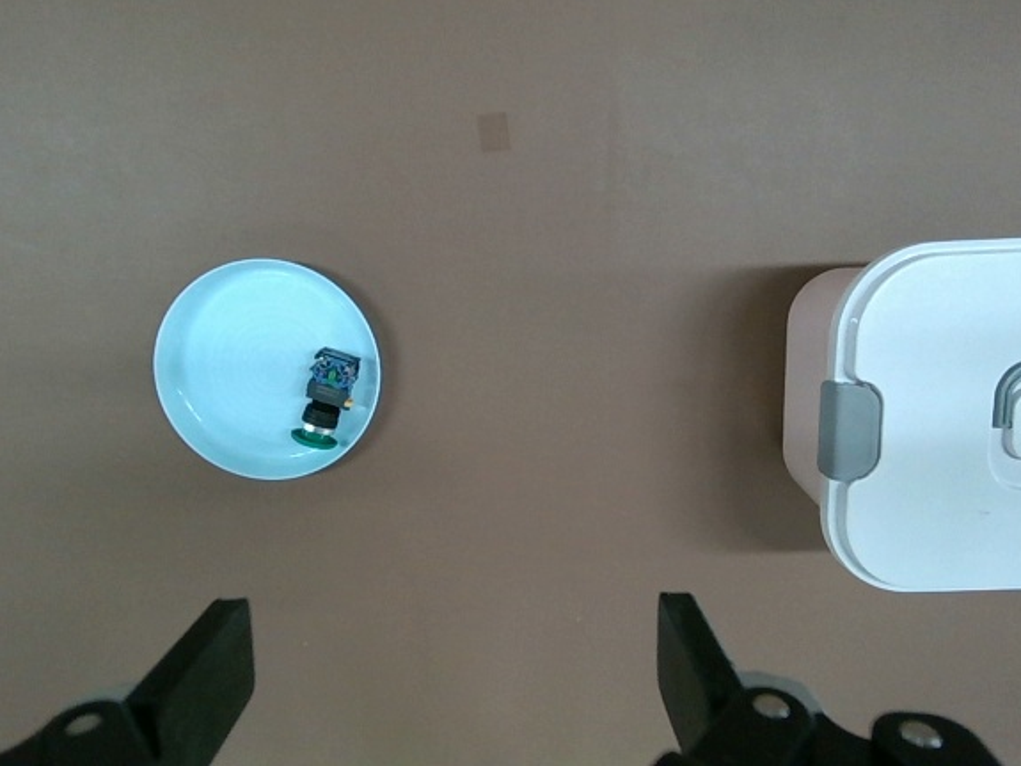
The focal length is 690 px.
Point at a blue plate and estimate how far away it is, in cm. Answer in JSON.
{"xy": [242, 335], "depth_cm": 57.4}
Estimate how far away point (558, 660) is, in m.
0.626
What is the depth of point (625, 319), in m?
0.581
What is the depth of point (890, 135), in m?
0.562
